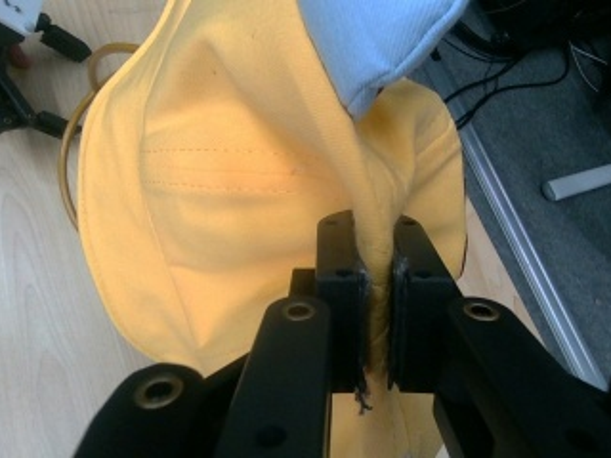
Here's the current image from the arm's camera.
Depth to pixel (409, 228), please. A rough figure will do. Answer: 4 inches.
Please identify which of the hat seen at (235, 191) and pixel (123, 25) is nearest the camera. Answer: The hat seen at (235, 191).
Could you work out the distance between the hat seen at (235, 191) and pixel (178, 163)? A rough figure will do. Answer: 1 inch.
Estimate how far from the lens pixel (522, 132) is. A rough figure will do. Answer: 57 inches.
Out of pixel (277, 216) and pixel (350, 271), which one is the farther away? Answer: Pixel (277, 216).
Which one is more distant from the lens: pixel (604, 121) or pixel (178, 163)? Answer: Pixel (604, 121).
Between pixel (350, 271) and pixel (522, 132), what's the distance? A rough figure will do. Answer: 64 inches.
